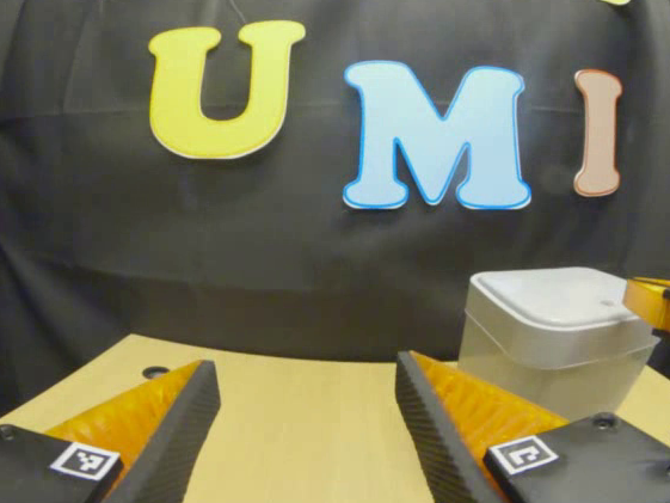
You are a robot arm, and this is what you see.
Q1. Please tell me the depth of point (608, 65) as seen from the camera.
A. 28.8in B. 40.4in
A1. A. 28.8in

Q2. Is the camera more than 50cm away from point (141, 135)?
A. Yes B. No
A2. A. Yes

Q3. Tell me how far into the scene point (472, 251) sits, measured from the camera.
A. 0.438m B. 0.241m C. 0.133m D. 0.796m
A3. D. 0.796m

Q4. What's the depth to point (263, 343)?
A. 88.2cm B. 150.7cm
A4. A. 88.2cm

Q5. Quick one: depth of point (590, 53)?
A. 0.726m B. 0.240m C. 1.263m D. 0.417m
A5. A. 0.726m

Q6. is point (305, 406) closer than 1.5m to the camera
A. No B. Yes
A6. B. Yes

